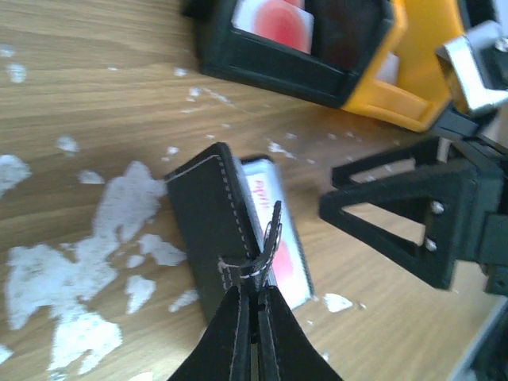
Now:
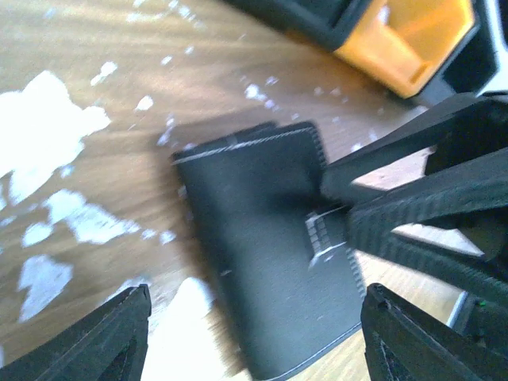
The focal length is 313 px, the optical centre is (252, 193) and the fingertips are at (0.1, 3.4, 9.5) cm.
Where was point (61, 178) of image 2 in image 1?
[148, 226]
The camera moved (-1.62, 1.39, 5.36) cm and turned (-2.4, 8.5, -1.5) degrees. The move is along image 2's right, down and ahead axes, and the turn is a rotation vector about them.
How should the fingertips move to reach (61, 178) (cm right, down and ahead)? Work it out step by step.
Match in image 1: (148, 226)
Lens distortion: small
Without the rotation = (148, 226) rotated by (2.4, -8.5, 1.5) degrees = (93, 211)
Shift in y = 211 - 178 = 33 px
Pixels from centre = 211 - 193 = 18 px
Depth = (focal length * move down - pixels from centre * move ahead) / shift = (313 * 1.39 - 18 * 5.36) / 33 = (435.07 - 96.48) / 33 = 338.59 / 33 = 10.3 cm
Right of the camera = (x - centre x) * depth / focal length = (61 - 252) * 10.3 / 313 = -6.3 cm
Down from the camera = (y - centre y) * depth / focal length = (178 - 193) * 10.3 / 313 = -0.5 cm
Offset = (right, down, depth) - fingertips = (-6.3, -0.5, 10.3) - (0.1, 3.4, 9.5) = (-6.4, -3.9, 0.8) cm
Between the fingers? no
